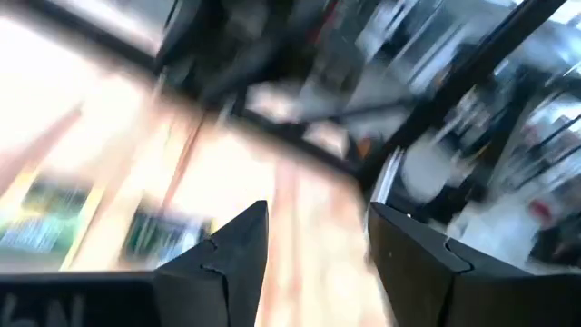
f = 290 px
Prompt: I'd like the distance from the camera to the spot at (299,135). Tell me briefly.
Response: Its depth is about 594 mm.

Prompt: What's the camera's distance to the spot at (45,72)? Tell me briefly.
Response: About 367 mm.

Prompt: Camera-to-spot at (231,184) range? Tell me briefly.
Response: It's roughly 418 mm from the lens.

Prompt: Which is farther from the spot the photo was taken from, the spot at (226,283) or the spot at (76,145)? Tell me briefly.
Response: The spot at (76,145) lies farther out.

